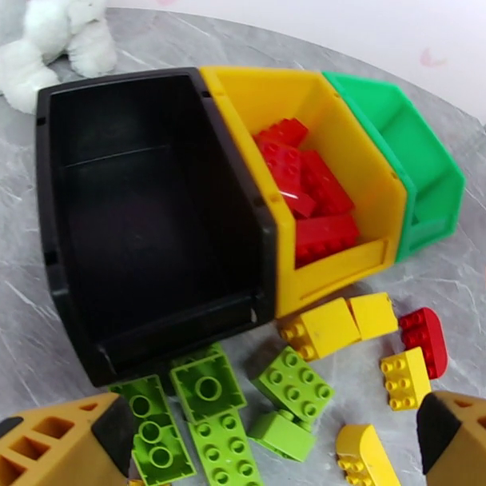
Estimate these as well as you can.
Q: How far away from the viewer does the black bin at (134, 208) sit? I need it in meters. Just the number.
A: 0.231
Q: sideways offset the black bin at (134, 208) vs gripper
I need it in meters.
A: left by 0.106
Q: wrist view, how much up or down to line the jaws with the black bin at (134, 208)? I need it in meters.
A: up by 0.006
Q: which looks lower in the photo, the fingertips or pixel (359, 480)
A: pixel (359, 480)
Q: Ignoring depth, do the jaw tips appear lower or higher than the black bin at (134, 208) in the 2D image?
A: lower
